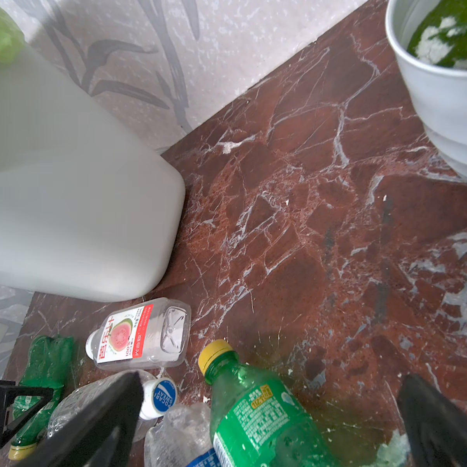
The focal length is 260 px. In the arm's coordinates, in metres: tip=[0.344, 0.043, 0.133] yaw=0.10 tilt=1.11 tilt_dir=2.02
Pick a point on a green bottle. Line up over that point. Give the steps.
Green bottle: at (262, 429)
Spot straight below the gripper: (366, 392)
Gap right in the picture ≈ -0.049 m
Gap up in the picture ≈ -0.018 m
Picture right, in the arm's axes = (cos(yaw), sin(yaw)) = (cos(0.10), sin(0.10)) = (0.995, 0.100)
Picture up, in the arm's axes = (-sin(yaw), cos(yaw)) = (-0.100, 0.995)
Move = gap right · picture right + gap up · picture up = -0.049 · (0.995, 0.100) + (-0.018) · (-0.100, 0.995) = (-0.047, -0.023) m
Goal = tip + move = (0.344, 0.043) + (-0.047, -0.023) = (0.297, 0.020) m
Distance to move = √((-0.047)² + (-0.023)²) = 0.052 m
Already lined up (within 0.02 m)? 0.052 ≥ 0.02, so no
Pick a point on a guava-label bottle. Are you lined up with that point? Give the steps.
Guava-label bottle: at (140, 339)
Spot straight below the gripper: (366, 392)
Gap right in the picture ≈ -0.210 m
Gap up in the picture ≈ 0.048 m
Picture right, in the arm's axes = (cos(yaw), sin(yaw)) = (cos(0.10), sin(0.10)) = (0.995, 0.100)
Picture up, in the arm's axes = (-sin(yaw), cos(yaw)) = (-0.100, 0.995)
Move = gap right · picture right + gap up · picture up = -0.210 · (0.995, 0.100) + 0.048 · (-0.100, 0.995) = (-0.214, 0.027) m
Goal = tip + move = (0.344, 0.043) + (-0.214, 0.027) = (0.130, 0.070) m
Distance to move = √((-0.214)² + 0.027²) = 0.216 m
Lined up (within 0.02 m)? 0.216 ≥ 0.02, so no
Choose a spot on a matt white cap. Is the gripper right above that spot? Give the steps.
Matt white cap: at (161, 391)
Spot straight below the gripper: (366, 392)
Gap right in the picture ≈ -0.180 m
Gap up in the picture ≈ 0.003 m
Picture right, in the arm's axes = (cos(yaw), sin(yaw)) = (cos(0.10), sin(0.10)) = (0.995, 0.100)
Picture up, in the arm's axes = (-sin(yaw), cos(yaw)) = (-0.100, 0.995)
Move = gap right · picture right + gap up · picture up = -0.180 · (0.995, 0.100) + 0.003 · (-0.100, 0.995) = (-0.179, -0.015) m
Goal = tip + move = (0.344, 0.043) + (-0.179, -0.015) = (0.165, 0.028) m
Distance to move = √((-0.179)² + (-0.015)²) = 0.180 m
Lined up (within 0.02 m)? 0.180 ≥ 0.02, so no
